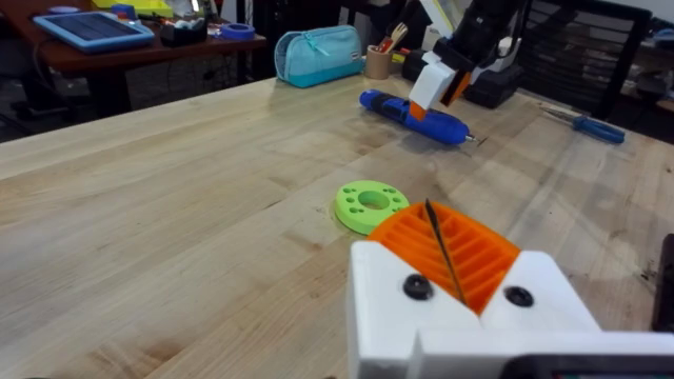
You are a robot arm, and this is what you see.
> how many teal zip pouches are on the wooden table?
one
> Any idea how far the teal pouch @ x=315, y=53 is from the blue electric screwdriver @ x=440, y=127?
Around 290 millimetres, point to point.
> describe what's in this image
A wooden workbench with a flat green ring with holes, a blue pen-shaped tool, a teal pouch and a blue-handled hand tool, with white and orange gripper parts in view.
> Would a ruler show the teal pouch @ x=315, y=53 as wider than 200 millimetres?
No
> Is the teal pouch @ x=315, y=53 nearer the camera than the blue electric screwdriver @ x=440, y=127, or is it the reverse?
The blue electric screwdriver is closer to the camera.
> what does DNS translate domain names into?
IP addresses
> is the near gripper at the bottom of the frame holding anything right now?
No, it doesn't look like it's gripping anything, though the green ring is just beyond its orange fingertip.
